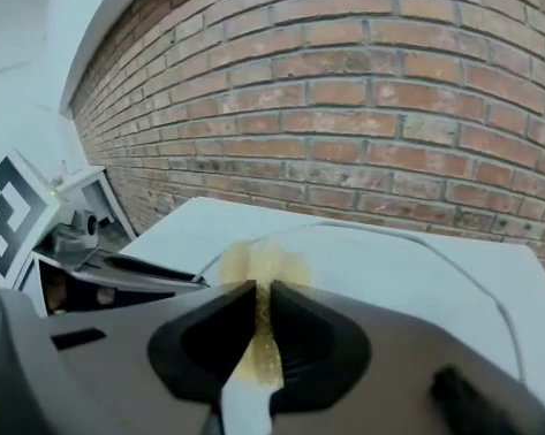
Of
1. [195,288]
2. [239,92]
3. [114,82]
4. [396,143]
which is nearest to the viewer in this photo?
[195,288]

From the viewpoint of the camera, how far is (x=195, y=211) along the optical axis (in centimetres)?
38.5

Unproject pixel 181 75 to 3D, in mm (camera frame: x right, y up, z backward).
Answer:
(-265, 412, -371)

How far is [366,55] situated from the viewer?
21.5 centimetres

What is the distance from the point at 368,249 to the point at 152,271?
292 millimetres

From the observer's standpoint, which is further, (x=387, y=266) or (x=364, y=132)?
(x=364, y=132)

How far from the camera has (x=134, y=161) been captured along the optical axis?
745mm

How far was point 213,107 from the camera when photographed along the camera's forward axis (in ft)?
1.306

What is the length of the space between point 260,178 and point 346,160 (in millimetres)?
228

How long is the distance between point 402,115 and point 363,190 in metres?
0.178

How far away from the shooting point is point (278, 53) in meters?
0.267

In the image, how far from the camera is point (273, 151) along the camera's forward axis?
1.337 feet

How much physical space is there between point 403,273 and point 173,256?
368 millimetres

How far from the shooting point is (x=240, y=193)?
0.538m

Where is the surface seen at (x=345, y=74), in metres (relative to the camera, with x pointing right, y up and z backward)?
(0.142, 0.264, -0.251)

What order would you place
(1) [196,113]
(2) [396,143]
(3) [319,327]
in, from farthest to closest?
1. (1) [196,113]
2. (2) [396,143]
3. (3) [319,327]

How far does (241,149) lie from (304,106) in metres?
0.202

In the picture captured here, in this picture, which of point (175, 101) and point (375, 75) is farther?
point (175, 101)

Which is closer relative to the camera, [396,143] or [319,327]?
[319,327]

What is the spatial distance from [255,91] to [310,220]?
0.313 meters

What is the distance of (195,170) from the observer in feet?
1.872

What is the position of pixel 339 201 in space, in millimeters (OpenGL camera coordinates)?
(164, 36, -414)

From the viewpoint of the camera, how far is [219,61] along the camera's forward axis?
1.033 ft
